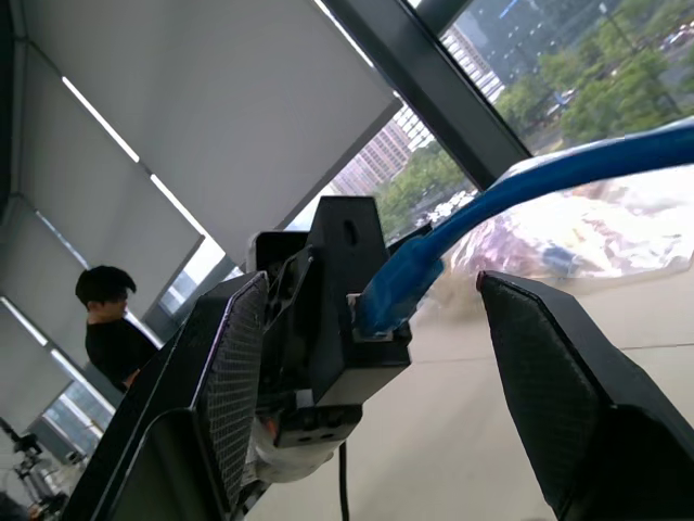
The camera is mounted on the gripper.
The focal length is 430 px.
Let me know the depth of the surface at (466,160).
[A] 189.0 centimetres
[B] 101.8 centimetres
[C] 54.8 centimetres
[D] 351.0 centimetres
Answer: B
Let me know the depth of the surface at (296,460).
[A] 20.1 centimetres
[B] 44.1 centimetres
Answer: A
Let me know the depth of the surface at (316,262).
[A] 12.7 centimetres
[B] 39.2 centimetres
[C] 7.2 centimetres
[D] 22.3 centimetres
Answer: A
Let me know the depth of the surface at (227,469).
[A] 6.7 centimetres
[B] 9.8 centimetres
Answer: A
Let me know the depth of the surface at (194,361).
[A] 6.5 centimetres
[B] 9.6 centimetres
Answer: A
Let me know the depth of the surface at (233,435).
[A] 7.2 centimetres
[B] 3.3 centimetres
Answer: A
